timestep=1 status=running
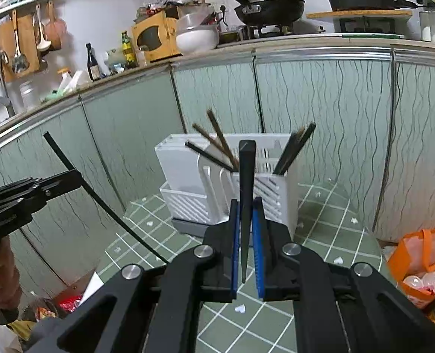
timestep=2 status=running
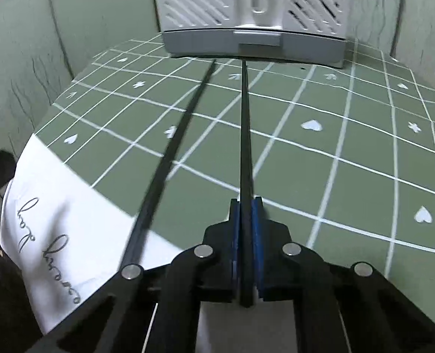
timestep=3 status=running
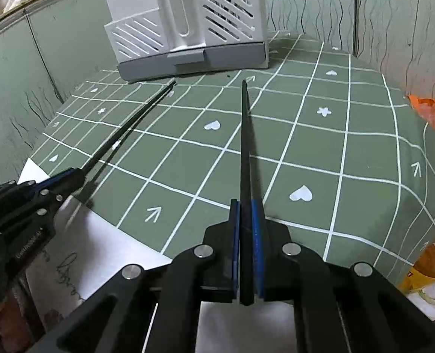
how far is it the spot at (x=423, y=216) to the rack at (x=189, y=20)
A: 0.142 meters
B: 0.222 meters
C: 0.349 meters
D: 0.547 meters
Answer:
C
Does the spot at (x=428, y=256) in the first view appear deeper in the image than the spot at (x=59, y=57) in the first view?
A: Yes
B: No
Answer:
B
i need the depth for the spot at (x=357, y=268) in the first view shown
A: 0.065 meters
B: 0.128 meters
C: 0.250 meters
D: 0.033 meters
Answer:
A
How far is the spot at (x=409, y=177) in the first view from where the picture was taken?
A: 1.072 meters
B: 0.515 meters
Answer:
B
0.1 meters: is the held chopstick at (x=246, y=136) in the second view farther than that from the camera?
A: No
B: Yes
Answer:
B
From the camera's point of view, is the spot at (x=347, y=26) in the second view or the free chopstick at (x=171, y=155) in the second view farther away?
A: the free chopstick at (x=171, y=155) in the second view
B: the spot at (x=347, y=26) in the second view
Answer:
B
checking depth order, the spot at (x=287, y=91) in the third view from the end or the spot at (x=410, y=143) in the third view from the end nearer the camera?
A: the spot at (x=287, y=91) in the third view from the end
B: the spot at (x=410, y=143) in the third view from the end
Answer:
B
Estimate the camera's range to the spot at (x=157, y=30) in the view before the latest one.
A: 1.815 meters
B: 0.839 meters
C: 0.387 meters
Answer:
B
